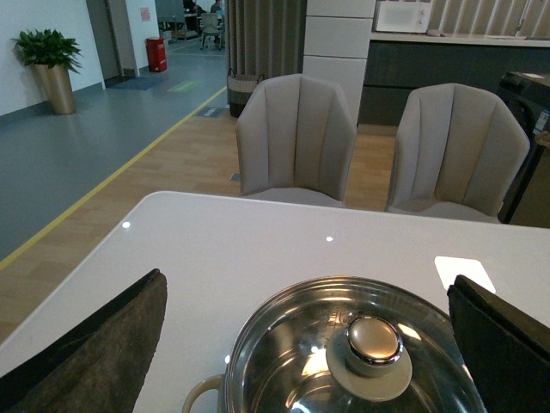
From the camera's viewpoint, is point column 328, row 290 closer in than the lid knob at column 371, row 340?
No.
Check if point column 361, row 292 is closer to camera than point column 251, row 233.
Yes.
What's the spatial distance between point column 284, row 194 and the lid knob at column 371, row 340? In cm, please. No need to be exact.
Approx. 123 centimeters.
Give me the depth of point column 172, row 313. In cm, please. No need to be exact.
Approx. 53 centimeters.
